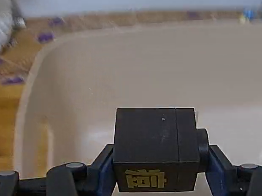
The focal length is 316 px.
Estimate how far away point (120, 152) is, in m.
0.130
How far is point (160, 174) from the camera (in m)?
0.130
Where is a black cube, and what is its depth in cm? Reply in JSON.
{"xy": [155, 149], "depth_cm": 13.1}
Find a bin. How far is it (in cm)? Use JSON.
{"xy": [247, 70], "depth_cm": 33.1}
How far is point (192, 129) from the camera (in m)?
0.141
